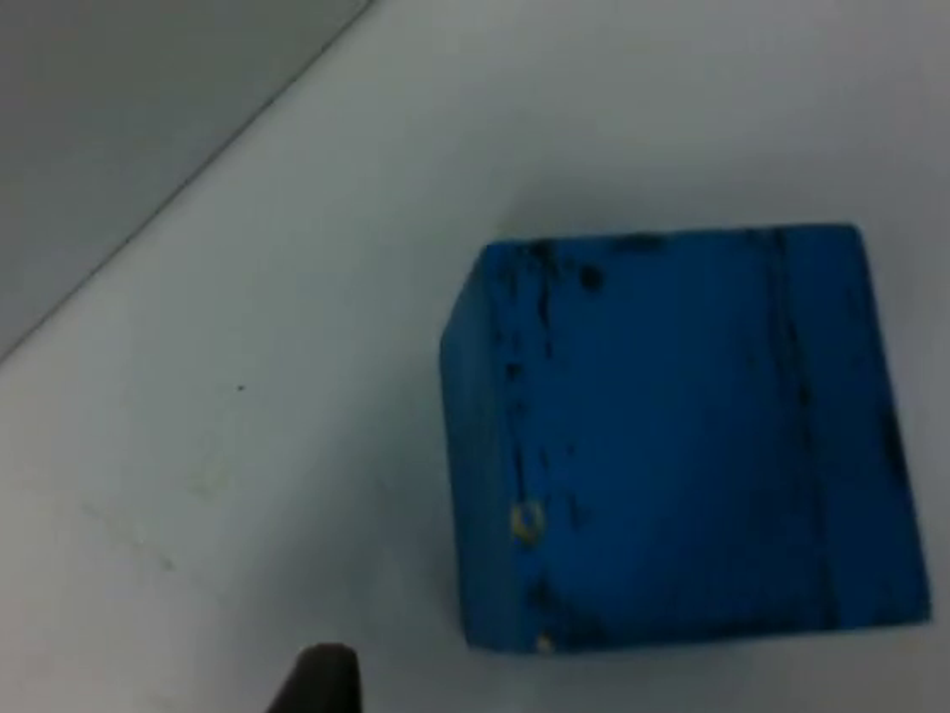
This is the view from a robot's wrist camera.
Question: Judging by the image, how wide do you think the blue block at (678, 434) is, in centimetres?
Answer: 6.1 centimetres

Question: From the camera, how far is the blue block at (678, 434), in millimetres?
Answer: 115 millimetres

